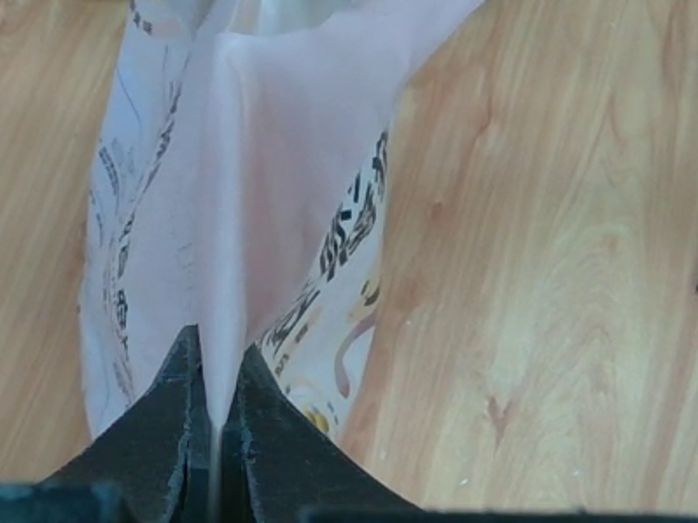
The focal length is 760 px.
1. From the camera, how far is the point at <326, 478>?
It's 8 centimeters away.
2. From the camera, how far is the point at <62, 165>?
It's 42 centimeters away.
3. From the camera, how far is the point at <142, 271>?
It's 16 centimeters away.
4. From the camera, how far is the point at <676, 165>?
It's 44 centimeters away.
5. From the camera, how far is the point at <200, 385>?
It's 11 centimeters away.
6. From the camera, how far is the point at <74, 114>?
It's 43 centimeters away.
